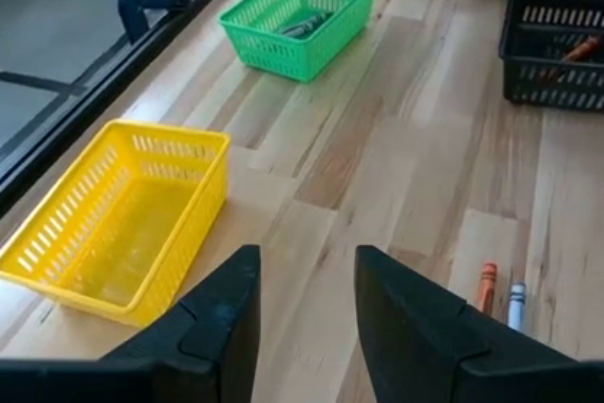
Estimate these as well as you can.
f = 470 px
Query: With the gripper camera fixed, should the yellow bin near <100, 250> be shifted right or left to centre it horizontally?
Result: right
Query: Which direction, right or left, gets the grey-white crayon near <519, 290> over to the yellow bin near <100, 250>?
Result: left
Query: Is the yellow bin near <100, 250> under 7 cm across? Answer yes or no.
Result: no
